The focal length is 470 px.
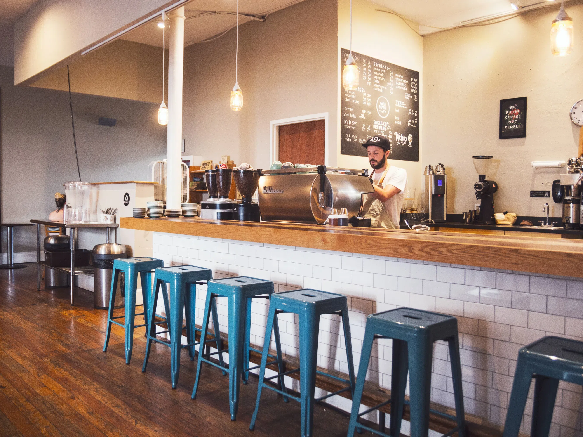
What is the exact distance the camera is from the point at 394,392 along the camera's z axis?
202 cm

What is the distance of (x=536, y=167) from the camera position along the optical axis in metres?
5.26

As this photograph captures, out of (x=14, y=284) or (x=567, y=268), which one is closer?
(x=567, y=268)

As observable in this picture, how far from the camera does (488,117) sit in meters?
5.62

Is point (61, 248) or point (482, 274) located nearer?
point (482, 274)

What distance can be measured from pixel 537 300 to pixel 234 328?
1459mm

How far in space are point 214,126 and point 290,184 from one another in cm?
423

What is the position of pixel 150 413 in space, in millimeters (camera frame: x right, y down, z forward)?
(-779, 1079, 2590)

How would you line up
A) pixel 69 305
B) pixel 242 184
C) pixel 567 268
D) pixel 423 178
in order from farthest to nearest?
pixel 423 178, pixel 69 305, pixel 242 184, pixel 567 268

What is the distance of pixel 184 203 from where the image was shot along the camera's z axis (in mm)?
4234

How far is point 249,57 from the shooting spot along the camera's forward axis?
6353 millimetres

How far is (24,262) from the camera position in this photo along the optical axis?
27.5 ft

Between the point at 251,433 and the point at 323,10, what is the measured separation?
454cm

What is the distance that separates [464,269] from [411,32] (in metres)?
4.68

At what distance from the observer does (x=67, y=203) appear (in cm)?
597

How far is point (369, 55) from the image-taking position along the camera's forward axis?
17.6 ft

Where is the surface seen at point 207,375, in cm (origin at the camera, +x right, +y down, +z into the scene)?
(-57, 107, 319)

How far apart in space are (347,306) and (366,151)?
3190mm

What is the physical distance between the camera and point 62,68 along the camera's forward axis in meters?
6.97

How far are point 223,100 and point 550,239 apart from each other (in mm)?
5464

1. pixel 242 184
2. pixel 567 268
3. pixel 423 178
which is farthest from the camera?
pixel 423 178

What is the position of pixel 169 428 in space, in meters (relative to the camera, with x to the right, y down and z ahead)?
(-0.63, 1.08, 2.41)
